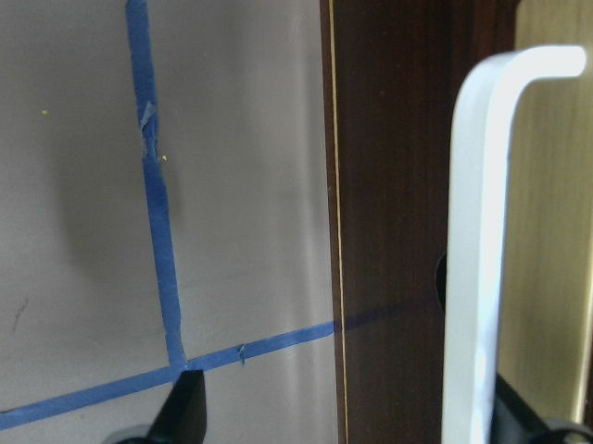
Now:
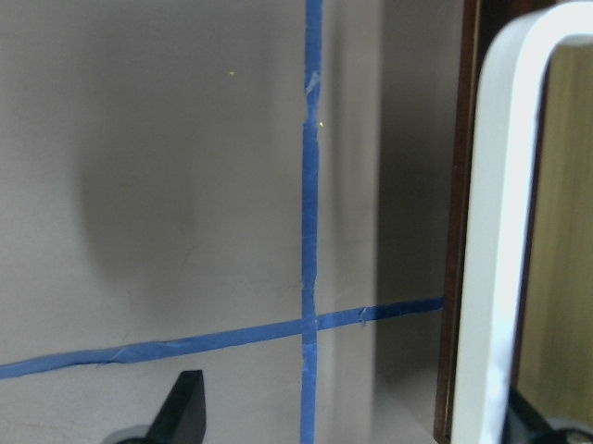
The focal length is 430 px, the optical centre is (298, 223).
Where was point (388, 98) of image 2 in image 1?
[242, 123]
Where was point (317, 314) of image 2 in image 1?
[187, 358]
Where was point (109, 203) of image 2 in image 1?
out of view
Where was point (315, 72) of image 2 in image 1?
[149, 102]
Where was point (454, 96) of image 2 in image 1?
[319, 114]
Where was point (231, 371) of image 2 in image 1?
[91, 432]
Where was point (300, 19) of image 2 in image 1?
[123, 46]
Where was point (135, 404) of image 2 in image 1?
out of view
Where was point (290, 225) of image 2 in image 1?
[141, 269]
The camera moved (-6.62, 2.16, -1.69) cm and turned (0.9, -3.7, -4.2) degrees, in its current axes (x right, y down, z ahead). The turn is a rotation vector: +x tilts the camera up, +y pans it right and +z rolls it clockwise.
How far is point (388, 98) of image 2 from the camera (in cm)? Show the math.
In image 1: (242, 123)
Lens distortion: small
With the camera's turn undone = (242, 123) rotated by (-0.9, 3.7, 4.2) degrees = (277, 128)
Parallax in x = 277 - 388 = -111 px
Pixels from centre = 277 - 298 = -21 px
Depth = (focal length · move right - pixels from centre · move ahead) / parallax = (430 · (-6.62) - (-21) · (-1.69)) / (-111) = (-2846.6 - 35.49) / (-111) = -2882.09 / (-111) = 26.0 cm
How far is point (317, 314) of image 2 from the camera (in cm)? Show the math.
In image 1: (187, 358)
Lens distortion: small
With the camera's turn undone = (187, 358) rotated by (-0.9, 3.7, 4.2) degrees = (206, 356)
Parallax in x = 206 - 317 = -111 px
Pixels from centre = 206 - 298 = -92 px
Depth = (focal length · move right - pixels from centre · move ahead) / parallax = (430 · (-6.62) - (-92) · (-1.69)) / (-111) = (-2846.6 - 155.48) / (-111) = -3002.08 / (-111) = 27.0 cm
